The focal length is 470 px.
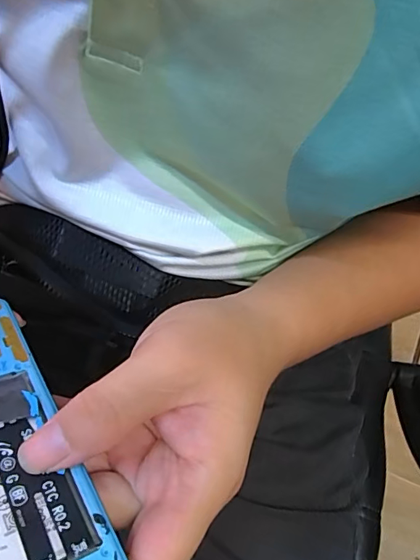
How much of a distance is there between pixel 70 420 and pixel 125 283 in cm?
14.8

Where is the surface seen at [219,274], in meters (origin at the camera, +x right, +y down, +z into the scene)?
(0.005, -0.002, 0.315)

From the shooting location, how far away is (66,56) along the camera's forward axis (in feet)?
0.76

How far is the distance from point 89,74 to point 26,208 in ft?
0.36

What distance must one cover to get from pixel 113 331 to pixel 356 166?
0.18 metres

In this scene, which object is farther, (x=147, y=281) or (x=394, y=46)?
(x=147, y=281)

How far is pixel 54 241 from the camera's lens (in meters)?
0.30

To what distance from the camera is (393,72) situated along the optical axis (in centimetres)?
19.5

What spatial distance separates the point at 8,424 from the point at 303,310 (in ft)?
0.50

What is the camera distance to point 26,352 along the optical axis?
8.05 inches

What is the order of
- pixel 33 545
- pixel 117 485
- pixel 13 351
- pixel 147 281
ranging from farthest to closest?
pixel 147 281 → pixel 13 351 → pixel 117 485 → pixel 33 545

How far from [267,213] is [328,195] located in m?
0.04

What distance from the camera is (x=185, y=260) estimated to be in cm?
29.7

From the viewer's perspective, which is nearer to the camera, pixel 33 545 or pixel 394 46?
pixel 33 545

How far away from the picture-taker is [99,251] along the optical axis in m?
0.30

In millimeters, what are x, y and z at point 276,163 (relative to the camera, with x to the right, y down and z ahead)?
(29, -52, 234)

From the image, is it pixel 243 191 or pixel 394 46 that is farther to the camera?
pixel 243 191

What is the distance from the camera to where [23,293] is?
0.33m

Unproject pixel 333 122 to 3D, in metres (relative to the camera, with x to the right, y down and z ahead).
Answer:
(0.049, -0.062, 0.211)

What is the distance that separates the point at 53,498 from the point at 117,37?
0.20m

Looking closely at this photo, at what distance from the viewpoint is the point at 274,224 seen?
0.923 feet

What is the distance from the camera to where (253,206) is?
10.78 inches

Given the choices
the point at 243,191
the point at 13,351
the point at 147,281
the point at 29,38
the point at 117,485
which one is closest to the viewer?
the point at 117,485
